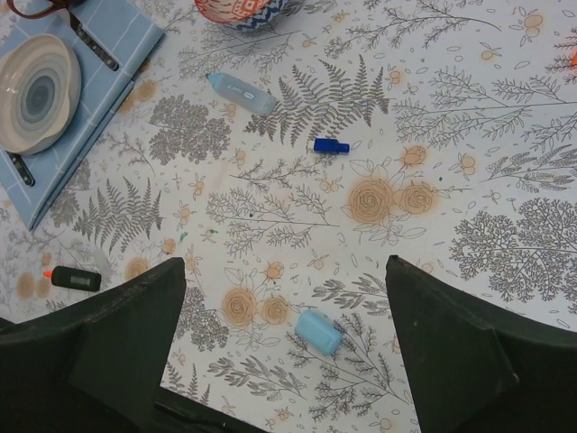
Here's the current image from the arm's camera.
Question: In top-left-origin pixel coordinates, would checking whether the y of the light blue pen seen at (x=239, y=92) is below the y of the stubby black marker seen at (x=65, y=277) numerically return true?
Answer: yes

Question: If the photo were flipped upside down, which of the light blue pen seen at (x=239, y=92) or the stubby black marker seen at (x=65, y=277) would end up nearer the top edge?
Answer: the stubby black marker

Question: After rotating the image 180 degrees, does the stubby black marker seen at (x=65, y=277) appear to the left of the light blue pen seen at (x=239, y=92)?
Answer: no

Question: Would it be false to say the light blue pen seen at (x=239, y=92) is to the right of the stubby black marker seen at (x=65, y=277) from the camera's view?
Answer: no

